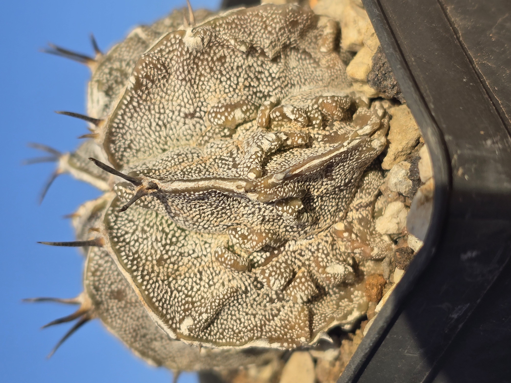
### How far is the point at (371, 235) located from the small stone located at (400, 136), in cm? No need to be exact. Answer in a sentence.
I get 2 centimetres.

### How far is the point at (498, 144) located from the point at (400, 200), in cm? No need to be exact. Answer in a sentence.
I get 2 centimetres.

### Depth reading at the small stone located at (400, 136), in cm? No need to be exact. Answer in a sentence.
It's roughly 8 centimetres from the lens.

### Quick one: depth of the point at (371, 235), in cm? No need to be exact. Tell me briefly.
Around 8 centimetres.

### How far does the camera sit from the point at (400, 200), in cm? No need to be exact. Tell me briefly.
8 centimetres, roughly.

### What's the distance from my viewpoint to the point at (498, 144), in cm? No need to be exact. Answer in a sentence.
The point at (498, 144) sits about 7 centimetres away.

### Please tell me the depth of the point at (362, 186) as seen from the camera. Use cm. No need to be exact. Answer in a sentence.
I'd estimate 9 centimetres.

